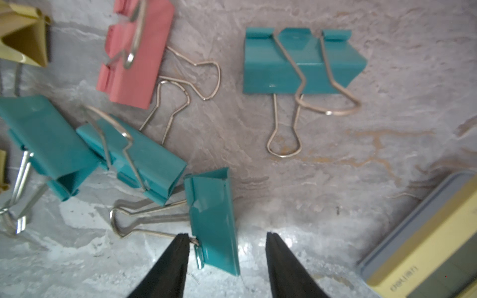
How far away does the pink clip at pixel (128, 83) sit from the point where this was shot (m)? In this image, the depth of the pink clip at pixel (128, 83) is roughly 0.079m.
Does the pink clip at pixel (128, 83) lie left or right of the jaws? To reach the pink clip at pixel (128, 83), the hand has to go left.
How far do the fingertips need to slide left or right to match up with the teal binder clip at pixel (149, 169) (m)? Relative to the jaws, the side-to-side position of the teal binder clip at pixel (149, 169) is 0.039m left.
